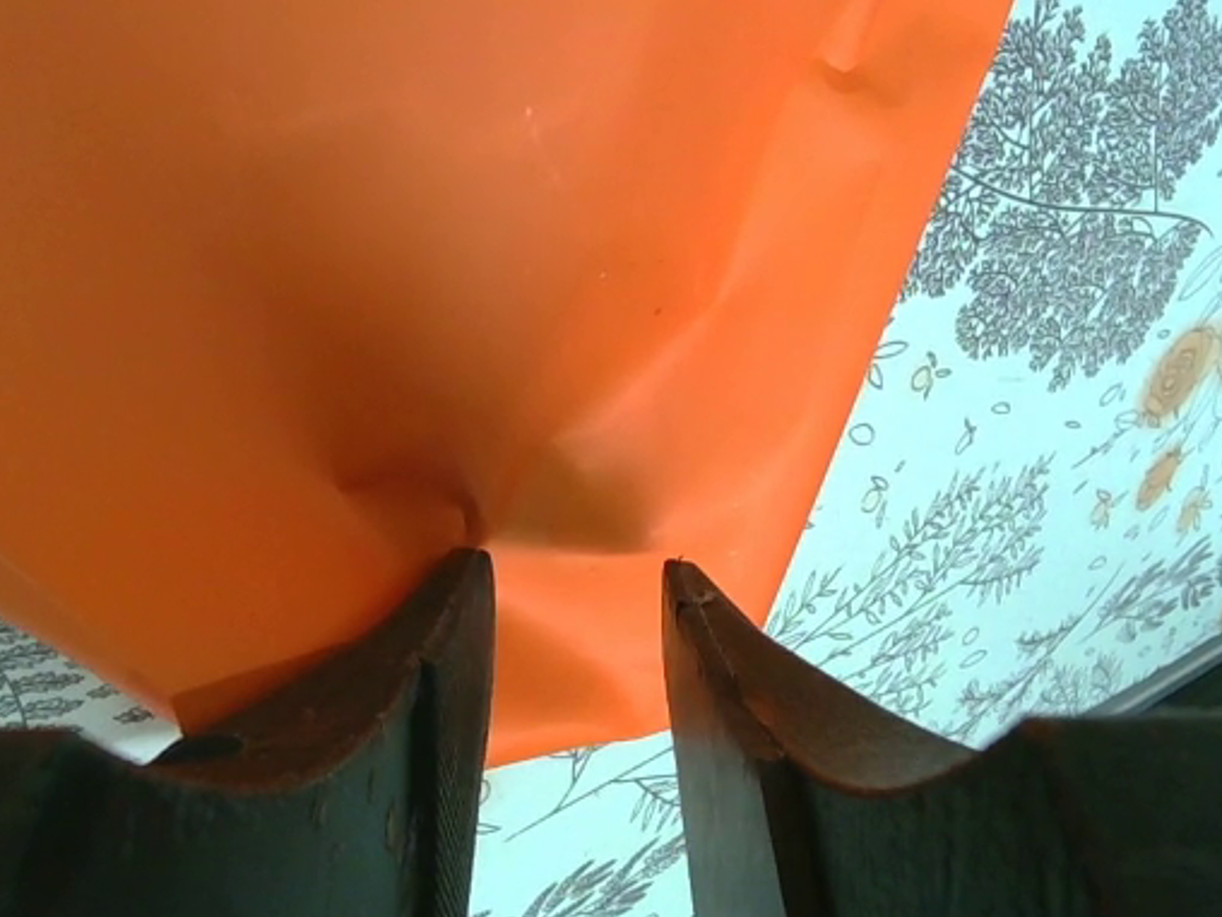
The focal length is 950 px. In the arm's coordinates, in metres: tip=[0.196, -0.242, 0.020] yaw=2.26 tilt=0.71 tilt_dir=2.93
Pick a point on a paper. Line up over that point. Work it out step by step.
Paper: at (337, 191)
Where the gripper would land: (546, 550)
Offset right in the picture: about -0.029 m
Offset up in the picture: about 0.061 m
Picture right, in the arm's axes = (cos(yaw), sin(yaw)) = (cos(2.26), sin(2.26)) = (-0.636, 0.772)
Picture up, in the arm's axes = (-sin(yaw), cos(yaw)) = (-0.772, -0.636)
Move = offset right * picture right + offset up * picture up = -0.029 * (-0.636, 0.772) + 0.061 * (-0.772, -0.636) = (-0.029, -0.061) m
Goal = tip + move = (0.196, -0.242) + (-0.029, -0.061) = (0.167, -0.303) m
Length of the move = sqrt((-0.029)^2 + (-0.061)^2) = 0.068 m
Already lined up (within 0.02 m)? 0.068 >= 0.02, so no
